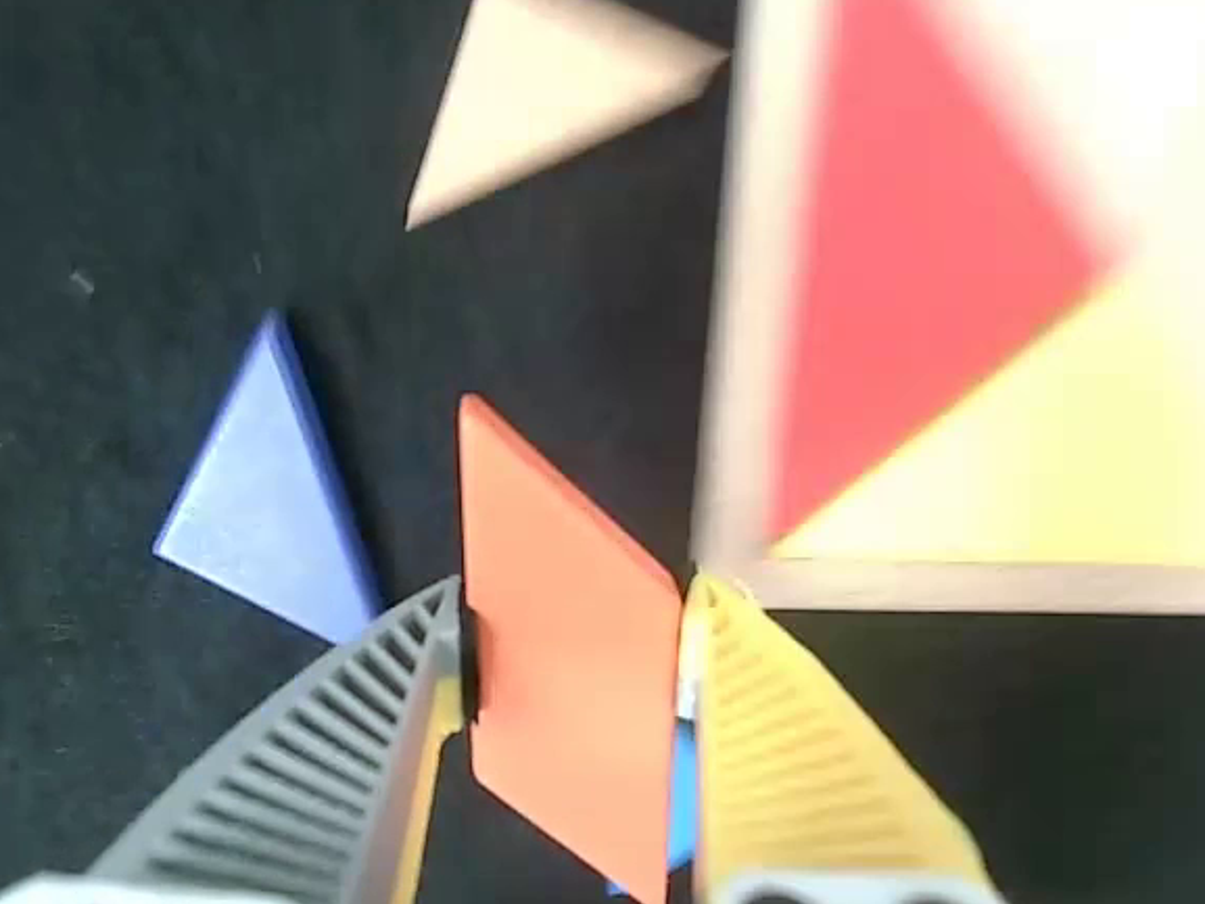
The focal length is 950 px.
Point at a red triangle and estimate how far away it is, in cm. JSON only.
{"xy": [944, 255], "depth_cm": 15.4}
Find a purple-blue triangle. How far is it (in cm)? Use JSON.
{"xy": [257, 525], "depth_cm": 17.1}
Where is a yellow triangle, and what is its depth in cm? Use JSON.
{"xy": [1089, 452], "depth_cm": 17.0}
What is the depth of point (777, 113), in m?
0.144
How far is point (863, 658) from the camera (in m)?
0.188
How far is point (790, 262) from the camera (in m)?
0.154
